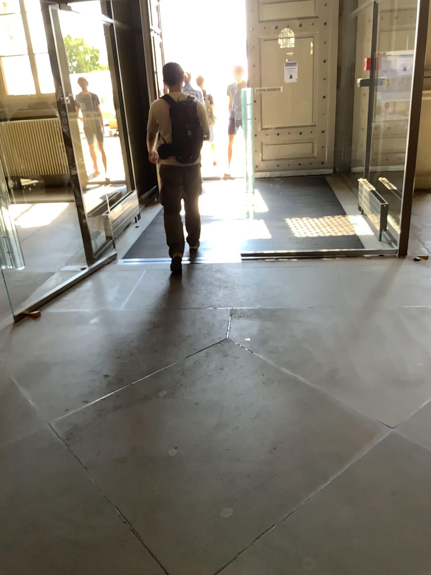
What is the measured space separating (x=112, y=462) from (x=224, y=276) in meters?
2.25

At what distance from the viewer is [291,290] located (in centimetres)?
389

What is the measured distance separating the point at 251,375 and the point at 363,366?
66 centimetres

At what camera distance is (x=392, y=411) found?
2.44 metres

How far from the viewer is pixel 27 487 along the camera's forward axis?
7.02 feet

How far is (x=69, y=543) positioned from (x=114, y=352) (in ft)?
4.62

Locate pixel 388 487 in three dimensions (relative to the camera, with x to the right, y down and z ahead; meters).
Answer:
(0.73, 0.86, 2.01)

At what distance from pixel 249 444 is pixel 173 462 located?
372mm

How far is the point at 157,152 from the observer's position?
4.41 m

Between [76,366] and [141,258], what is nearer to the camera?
[76,366]

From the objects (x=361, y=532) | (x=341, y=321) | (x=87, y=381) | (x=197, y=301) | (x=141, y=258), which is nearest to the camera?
(x=361, y=532)

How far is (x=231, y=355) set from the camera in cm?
306

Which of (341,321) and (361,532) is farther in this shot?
(341,321)

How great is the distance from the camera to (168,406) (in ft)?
8.59

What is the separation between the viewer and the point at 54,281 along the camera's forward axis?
433 cm

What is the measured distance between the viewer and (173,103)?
4.16 metres

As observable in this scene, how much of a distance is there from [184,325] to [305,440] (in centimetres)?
139

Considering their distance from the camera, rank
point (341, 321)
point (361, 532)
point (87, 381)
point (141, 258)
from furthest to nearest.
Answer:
point (141, 258)
point (341, 321)
point (87, 381)
point (361, 532)

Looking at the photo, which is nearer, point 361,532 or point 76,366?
point 361,532

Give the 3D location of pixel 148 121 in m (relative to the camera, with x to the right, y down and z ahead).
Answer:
(-0.61, -1.48, 4.43)

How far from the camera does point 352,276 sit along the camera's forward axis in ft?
13.4

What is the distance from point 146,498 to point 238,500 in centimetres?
39

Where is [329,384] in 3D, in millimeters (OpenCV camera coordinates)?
(648, 577, 2697)
